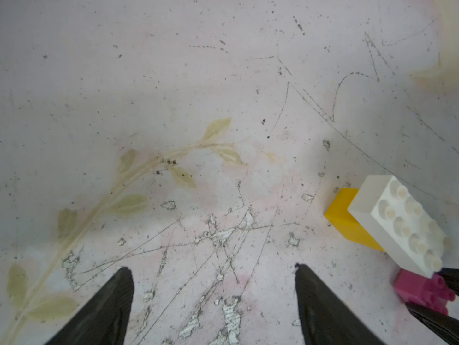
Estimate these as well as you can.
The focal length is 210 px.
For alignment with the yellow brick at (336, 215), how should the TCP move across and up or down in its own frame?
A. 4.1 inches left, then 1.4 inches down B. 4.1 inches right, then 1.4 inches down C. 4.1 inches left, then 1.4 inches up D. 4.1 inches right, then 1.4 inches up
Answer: B
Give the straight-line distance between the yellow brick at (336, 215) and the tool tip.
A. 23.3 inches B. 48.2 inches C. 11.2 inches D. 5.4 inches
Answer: D
